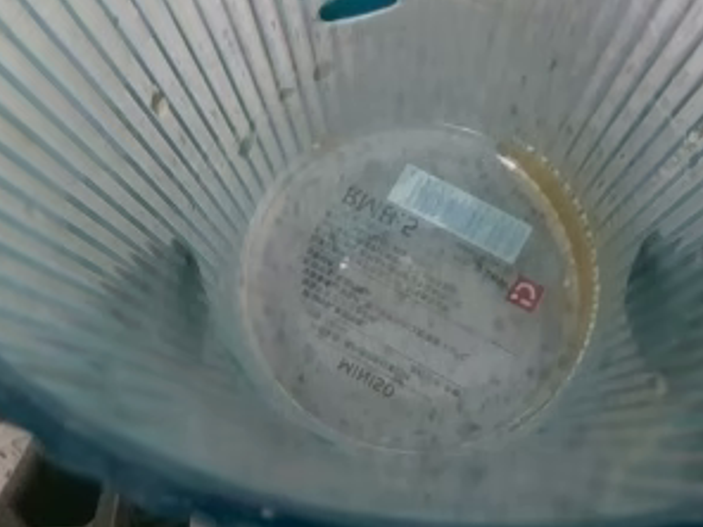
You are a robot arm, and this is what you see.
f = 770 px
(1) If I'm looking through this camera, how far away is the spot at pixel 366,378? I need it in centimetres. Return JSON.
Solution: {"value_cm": 14.6}
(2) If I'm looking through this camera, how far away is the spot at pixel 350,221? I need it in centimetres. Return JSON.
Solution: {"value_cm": 15.5}
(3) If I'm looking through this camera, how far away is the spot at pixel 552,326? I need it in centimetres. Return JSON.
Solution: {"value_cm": 14.2}
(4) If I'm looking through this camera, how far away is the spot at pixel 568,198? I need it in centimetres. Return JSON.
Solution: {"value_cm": 14.8}
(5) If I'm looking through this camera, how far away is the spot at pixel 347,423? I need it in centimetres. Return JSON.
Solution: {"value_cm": 14.4}
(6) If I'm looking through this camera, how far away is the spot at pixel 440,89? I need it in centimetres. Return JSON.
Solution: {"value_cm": 15.4}
